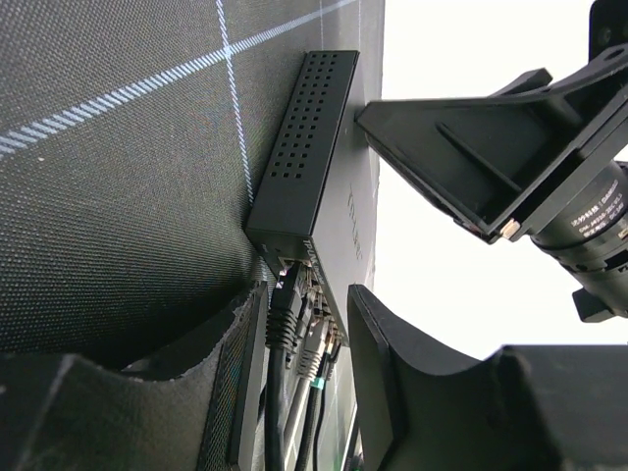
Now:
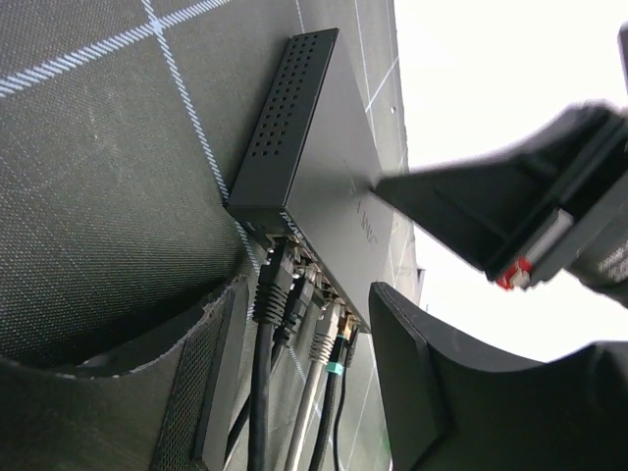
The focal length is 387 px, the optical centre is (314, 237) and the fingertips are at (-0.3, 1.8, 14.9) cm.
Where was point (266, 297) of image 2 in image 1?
[280, 322]
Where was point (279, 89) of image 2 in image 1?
[297, 107]
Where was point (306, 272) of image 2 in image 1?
[308, 292]
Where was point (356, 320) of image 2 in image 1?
[340, 335]
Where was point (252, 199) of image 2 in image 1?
[276, 224]
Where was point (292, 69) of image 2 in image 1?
[311, 87]
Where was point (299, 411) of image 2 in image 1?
[286, 430]
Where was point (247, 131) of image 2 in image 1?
[268, 148]
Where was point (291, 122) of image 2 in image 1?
[313, 145]
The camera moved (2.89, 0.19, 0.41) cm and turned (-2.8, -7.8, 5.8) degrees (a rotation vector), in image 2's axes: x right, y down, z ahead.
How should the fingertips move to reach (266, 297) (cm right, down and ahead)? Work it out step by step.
Match in image 1: (280, 322)
Lens distortion: small
Corrected for the turn = (280, 322) rotated by (2.8, 7.8, -5.8) degrees = (340, 303)
Parallax in x = 340 - 266 = 74 px
Pixels from centre = 340 - 314 = 26 px
Depth = (focal length * move right - pixels from centre * move ahead) / parallax = (387 * 2.89 - 26 * 0.41) / 74 = (1118.43 - 10.66) / 74 = 1107.77 / 74 = 15.0 cm
Right of the camera = (x - centre x) * depth / focal length = (266 - 314) * 15.0 / 387 = -1.9 cm
Down from the camera = (y - centre y) * depth / focal length = (297 - 237) * 15.0 / 387 = 2.3 cm
From the fingertips = (right, down, depth) - fingertips = (-1.9, 2.3, 15.0) - (-0.3, 1.8, 14.9) = (-1.6, 0.5, 0.1) cm
Is that point where the fingertips would close? yes
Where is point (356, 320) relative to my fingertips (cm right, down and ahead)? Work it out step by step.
Match in image 1: (340, 335)
Lens distortion: small
Corrected for the turn = (340, 335) rotated by (2.8, 7.8, -5.8) degrees = (402, 311)
Parallax in x = 402 - 356 = 46 px
Pixels from centre = 402 - 314 = 88 px
Depth = (focal length * move right - pixels from centre * move ahead) / parallax = (387 * 2.89 - 88 * 0.41) / 46 = (1118.43 - 36.08) / 46 = 1082.35 / 46 = 23.5 cm
Right of the camera = (x - centre x) * depth / focal length = (356 - 314) * 23.5 / 387 = 2.6 cm
Down from the camera = (y - centre y) * depth / focal length = (320 - 237) * 23.5 / 387 = 5.0 cm
From the fingertips = (right, down, depth) - fingertips = (2.6, 5.0, 23.5) - (-0.3, 1.8, 14.9) = (2.9, 3.2, 8.6) cm
Is that point where the fingertips would close? no
